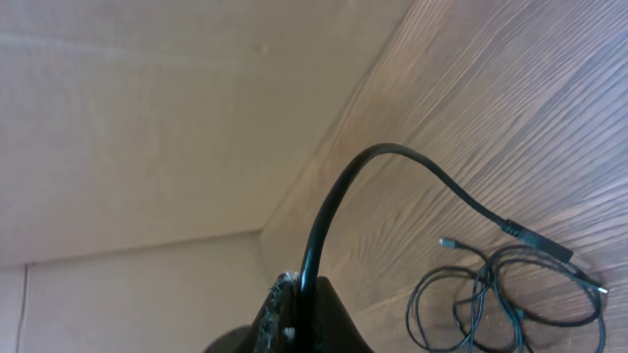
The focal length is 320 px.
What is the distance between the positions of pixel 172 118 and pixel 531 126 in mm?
541

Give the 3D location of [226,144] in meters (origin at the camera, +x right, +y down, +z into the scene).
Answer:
(-0.178, -0.063, 0.667)

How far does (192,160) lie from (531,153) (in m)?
0.596

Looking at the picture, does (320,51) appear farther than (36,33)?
Yes

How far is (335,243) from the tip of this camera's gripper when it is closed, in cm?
68.3

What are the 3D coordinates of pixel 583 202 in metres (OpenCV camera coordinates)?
(0.305, 0.031, 0.353)

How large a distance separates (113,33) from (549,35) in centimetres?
52.9

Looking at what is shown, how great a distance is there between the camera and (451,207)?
1.615 ft

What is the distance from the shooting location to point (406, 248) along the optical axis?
0.576 m

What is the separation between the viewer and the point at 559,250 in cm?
37.6

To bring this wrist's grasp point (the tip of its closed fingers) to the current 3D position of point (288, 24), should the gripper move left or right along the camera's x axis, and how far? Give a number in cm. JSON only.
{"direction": "left", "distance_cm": 3.3}

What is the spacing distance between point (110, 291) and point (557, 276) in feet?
3.390

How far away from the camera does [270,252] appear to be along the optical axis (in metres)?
1.084

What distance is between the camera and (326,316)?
68mm

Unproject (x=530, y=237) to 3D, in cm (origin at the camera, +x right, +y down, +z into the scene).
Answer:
(27.8, 8.0, 40.1)

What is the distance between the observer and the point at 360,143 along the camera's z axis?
0.655m

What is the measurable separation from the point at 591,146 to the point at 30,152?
78.2 centimetres

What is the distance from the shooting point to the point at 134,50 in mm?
428

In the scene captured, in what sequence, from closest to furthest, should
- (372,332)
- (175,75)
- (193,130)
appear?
(175,75), (193,130), (372,332)

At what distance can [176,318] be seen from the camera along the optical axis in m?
0.927

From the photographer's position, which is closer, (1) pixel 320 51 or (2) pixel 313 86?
(1) pixel 320 51

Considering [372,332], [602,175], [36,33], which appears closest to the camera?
[602,175]

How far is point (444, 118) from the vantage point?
0.491 m

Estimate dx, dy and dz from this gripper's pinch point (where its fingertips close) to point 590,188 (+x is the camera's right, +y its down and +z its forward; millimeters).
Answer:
(307, -20, 252)

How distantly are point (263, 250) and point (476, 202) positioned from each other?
0.826 metres

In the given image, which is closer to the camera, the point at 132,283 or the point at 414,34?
the point at 414,34

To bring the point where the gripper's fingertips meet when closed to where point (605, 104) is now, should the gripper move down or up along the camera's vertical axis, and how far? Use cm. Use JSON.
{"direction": "up", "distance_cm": 10.9}
